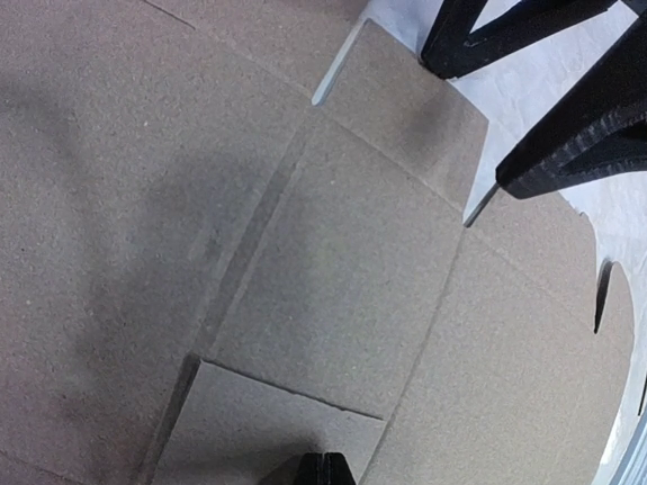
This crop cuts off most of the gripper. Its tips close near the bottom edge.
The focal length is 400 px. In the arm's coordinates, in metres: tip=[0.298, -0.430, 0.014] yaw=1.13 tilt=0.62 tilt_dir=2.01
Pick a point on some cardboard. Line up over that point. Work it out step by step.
Cardboard: at (243, 432)
Spot straight below the gripper: (314, 461)
Gap right in the picture ≈ -0.019 m
Gap up in the picture ≈ 0.012 m
Picture right, in the arm's axes = (cos(yaw), sin(yaw)) = (cos(1.13), sin(1.13)) = (0.427, 0.904)
Picture up, in the arm's axes = (-sin(yaw), cos(yaw)) = (-0.904, 0.427)
Move = gap right * picture right + gap up * picture up = -0.019 * (0.427, 0.904) + 0.012 * (-0.904, 0.427) = (-0.019, -0.012) m
Target = tip + move = (0.298, -0.430) + (-0.019, -0.012) = (0.279, -0.442) m
Distance to move = sqrt((-0.019)^2 + (-0.012)^2) = 0.022 m
Lined up to begin with (within 0.02 m)? 0.022 >= 0.02, so no
